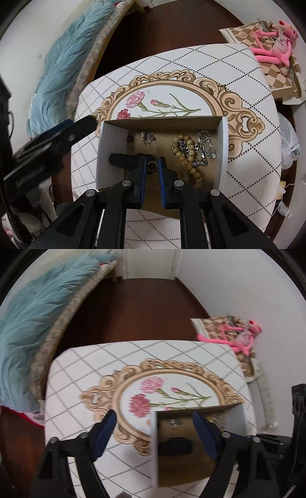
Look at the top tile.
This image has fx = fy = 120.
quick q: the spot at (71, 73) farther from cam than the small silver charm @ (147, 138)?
yes
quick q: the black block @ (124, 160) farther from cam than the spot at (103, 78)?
no
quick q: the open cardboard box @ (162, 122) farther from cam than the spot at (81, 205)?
yes
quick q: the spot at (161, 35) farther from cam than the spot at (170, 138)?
yes
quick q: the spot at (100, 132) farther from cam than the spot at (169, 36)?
no
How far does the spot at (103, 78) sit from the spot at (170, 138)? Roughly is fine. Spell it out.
thirty centimetres
